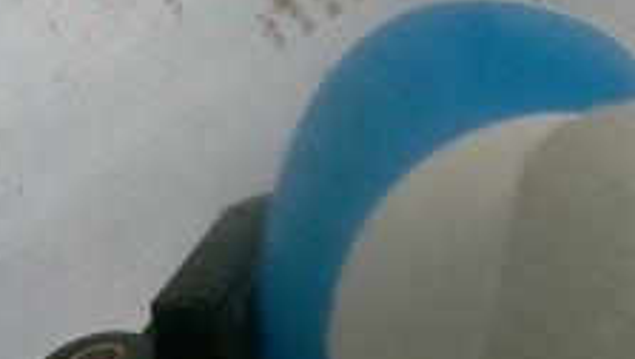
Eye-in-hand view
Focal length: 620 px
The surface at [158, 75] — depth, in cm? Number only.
24
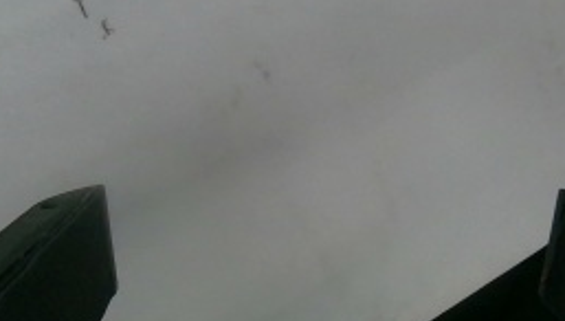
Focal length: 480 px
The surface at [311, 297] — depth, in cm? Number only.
18
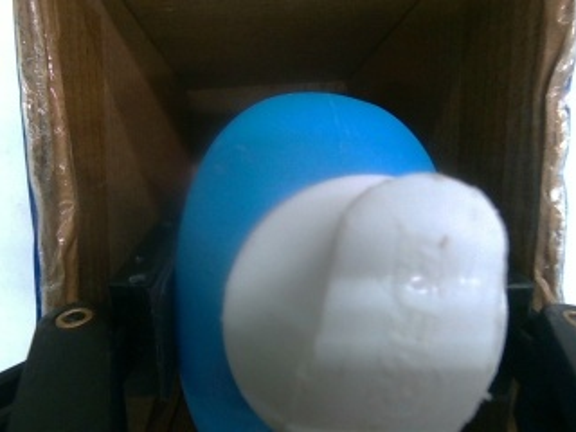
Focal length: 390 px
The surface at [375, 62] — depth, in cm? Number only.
17
